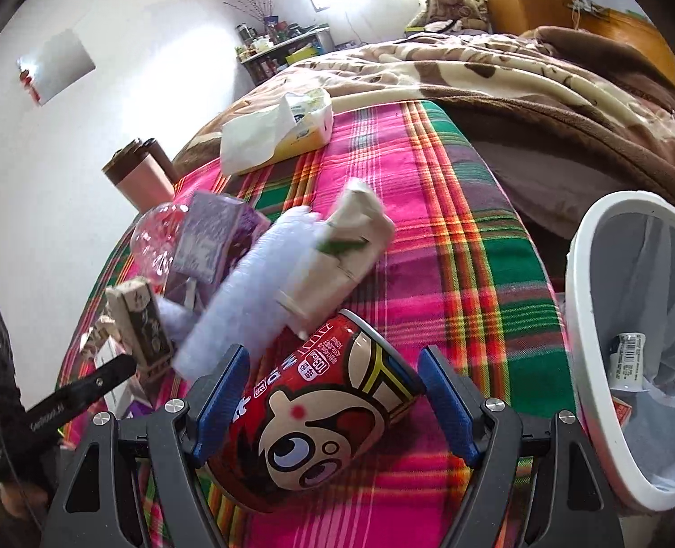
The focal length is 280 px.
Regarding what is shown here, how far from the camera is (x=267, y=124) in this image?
28.6cm

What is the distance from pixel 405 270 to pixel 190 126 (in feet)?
5.953

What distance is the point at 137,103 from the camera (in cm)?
99.3

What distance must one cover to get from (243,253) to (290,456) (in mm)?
108

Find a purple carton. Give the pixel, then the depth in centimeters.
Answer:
(208, 242), 14.2 centimeters

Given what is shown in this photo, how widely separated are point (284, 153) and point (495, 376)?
0.972 ft

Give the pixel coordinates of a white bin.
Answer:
(583, 341)

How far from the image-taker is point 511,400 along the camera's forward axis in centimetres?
9.9

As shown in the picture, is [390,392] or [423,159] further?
[423,159]

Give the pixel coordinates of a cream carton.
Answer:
(346, 251)

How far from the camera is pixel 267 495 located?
0.079 meters

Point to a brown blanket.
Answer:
(539,86)

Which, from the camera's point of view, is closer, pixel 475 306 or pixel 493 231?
pixel 475 306

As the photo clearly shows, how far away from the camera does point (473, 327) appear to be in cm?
12.8

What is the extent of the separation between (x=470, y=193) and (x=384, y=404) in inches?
6.36

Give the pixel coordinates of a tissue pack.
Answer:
[284,126]

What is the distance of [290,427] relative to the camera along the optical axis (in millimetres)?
86

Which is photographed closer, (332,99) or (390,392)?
(390,392)

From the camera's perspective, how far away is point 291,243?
0.469ft

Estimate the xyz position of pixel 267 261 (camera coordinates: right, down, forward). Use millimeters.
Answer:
(-36, -6, 141)

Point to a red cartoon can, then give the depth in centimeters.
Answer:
[320,421], 8.7 centimeters

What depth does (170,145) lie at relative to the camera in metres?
1.268

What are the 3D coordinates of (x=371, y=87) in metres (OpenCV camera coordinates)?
(0.085, -0.450, 0.552)
